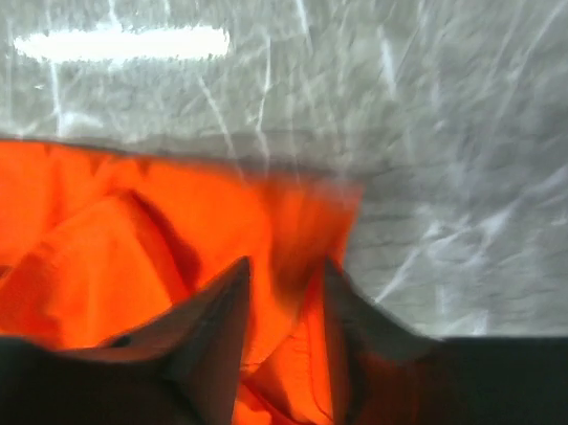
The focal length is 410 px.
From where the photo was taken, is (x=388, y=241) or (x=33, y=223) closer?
(x=388, y=241)

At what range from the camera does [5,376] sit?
0.033m

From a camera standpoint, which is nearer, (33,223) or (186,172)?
(186,172)

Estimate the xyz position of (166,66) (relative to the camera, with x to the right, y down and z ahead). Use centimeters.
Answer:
(-4.9, -6.1, 17.2)

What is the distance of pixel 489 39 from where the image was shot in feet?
0.481

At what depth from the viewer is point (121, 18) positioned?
0.551ft

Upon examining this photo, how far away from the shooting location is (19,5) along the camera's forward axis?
17.3 centimetres

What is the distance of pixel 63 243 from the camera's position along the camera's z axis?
0.199 metres

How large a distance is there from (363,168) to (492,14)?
0.239 ft

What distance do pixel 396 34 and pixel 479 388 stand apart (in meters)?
0.148

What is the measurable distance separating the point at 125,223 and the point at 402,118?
0.126 meters

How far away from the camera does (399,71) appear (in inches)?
6.16

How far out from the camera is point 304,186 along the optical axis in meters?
0.183

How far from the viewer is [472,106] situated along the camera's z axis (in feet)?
0.514

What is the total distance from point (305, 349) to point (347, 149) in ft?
0.337

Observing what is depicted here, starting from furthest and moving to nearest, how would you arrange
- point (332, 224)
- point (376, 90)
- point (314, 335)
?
point (314, 335) → point (332, 224) → point (376, 90)

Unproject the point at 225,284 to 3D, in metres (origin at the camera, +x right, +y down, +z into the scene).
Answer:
(-0.016, 0.020, 0.114)

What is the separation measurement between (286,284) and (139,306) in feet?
0.233

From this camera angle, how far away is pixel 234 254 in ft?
0.627

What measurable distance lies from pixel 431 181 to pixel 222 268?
0.101 metres

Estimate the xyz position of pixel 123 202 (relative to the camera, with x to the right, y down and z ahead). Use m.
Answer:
(-0.070, -0.004, 0.182)

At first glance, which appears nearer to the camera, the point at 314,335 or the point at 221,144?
the point at 221,144

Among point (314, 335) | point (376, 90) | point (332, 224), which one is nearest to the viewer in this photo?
point (376, 90)
